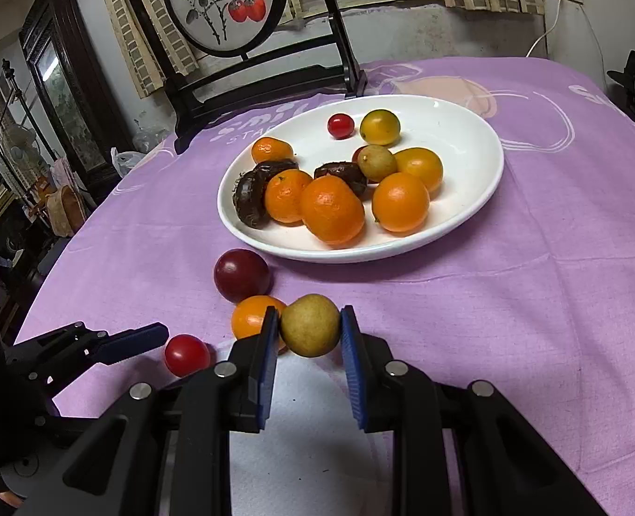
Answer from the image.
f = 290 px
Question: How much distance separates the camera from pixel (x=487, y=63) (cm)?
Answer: Maybe 33.9 centimeters.

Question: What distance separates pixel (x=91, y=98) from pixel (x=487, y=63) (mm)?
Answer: 1636 millimeters

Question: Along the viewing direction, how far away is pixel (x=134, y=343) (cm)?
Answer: It's about 15.7 centimeters away.

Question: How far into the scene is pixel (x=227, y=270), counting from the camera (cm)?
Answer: Roughly 18.0 centimeters from the viewpoint.

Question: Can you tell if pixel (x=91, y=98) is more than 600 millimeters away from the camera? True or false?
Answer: True.

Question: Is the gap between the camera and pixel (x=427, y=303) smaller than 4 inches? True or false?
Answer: False.

